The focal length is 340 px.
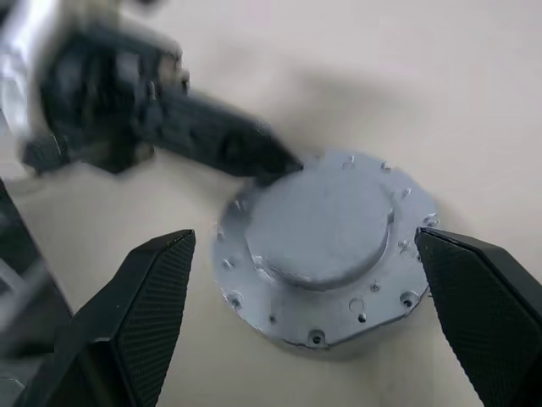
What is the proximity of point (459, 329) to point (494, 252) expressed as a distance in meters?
0.019

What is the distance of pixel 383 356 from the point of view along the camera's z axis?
0.434 feet

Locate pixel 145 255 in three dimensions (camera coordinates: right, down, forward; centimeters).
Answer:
(-2.7, 1.2, 7.5)

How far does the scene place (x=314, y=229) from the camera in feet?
0.437

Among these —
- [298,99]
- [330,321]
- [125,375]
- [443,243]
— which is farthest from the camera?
[298,99]

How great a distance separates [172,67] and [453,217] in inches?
5.65

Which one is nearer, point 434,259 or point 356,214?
point 434,259

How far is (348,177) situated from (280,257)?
0.157 ft

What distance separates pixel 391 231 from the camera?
132 millimetres

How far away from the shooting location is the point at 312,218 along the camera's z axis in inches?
5.37

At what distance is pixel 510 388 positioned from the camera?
61 millimetres

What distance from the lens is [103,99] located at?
120mm

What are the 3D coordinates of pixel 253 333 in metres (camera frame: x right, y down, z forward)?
(-0.006, 0.057, 0.146)

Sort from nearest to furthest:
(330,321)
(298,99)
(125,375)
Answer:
(125,375) → (330,321) → (298,99)

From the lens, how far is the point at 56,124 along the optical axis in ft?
0.392

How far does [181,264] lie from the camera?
0.288 feet

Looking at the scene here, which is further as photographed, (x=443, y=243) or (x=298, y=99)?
(x=298, y=99)

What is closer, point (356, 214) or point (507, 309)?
point (507, 309)

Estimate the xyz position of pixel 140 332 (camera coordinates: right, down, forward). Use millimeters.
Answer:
(-24, 24, 62)

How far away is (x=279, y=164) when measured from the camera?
0.148m

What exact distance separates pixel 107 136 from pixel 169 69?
3.4 cm

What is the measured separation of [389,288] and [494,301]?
0.056m

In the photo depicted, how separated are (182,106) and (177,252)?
0.063 metres
